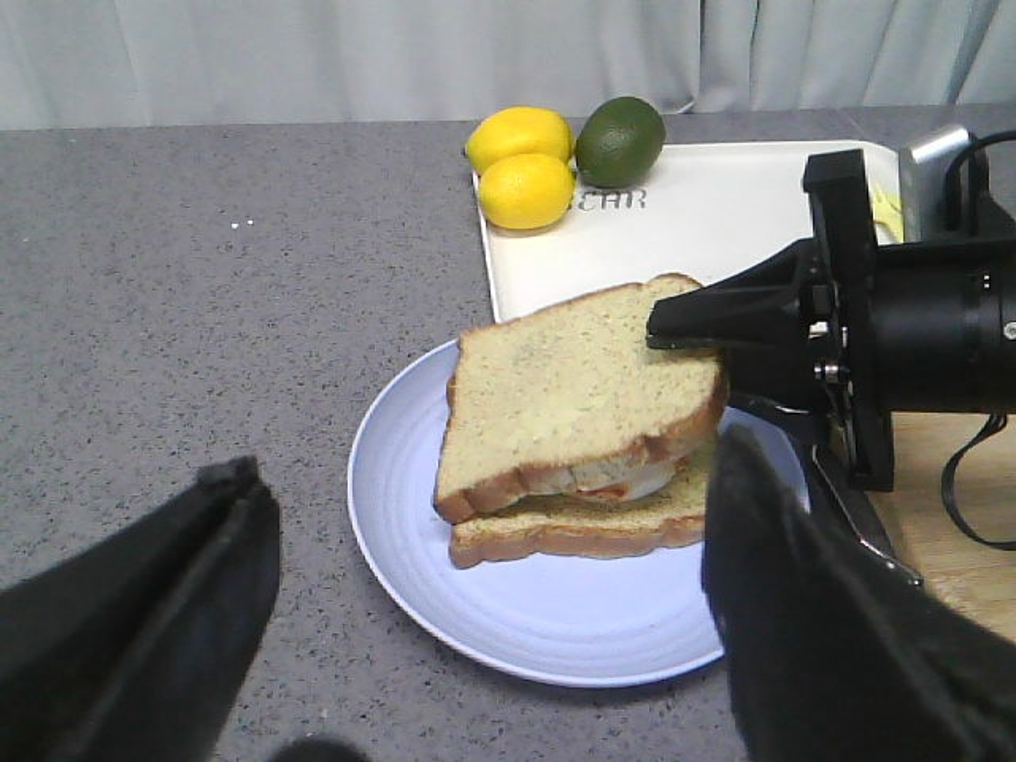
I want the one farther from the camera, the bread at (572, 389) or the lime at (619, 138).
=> The lime
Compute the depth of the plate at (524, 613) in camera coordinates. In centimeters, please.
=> 35.3 cm
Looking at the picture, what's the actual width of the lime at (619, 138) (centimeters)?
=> 6.5 cm
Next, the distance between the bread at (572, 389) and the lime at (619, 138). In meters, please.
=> 0.314 m
